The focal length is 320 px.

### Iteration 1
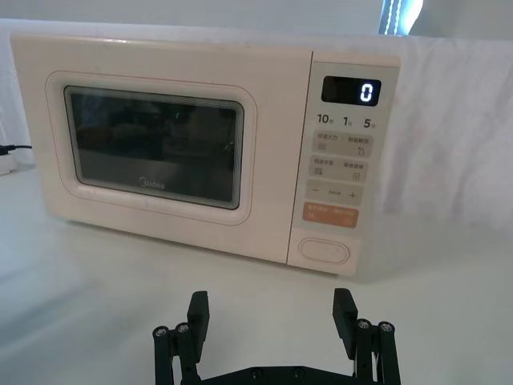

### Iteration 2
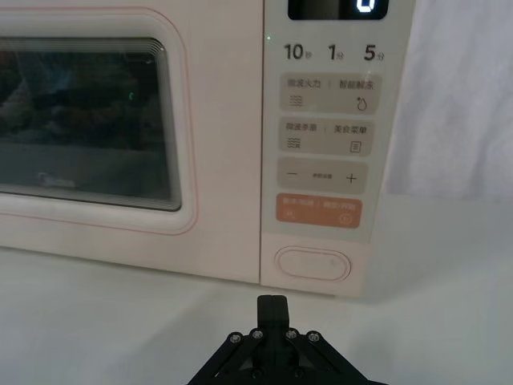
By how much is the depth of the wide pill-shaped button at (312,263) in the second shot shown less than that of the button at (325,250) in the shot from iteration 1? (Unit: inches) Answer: 4.8 inches
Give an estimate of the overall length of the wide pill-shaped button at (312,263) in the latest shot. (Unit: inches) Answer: ~2.3 inches
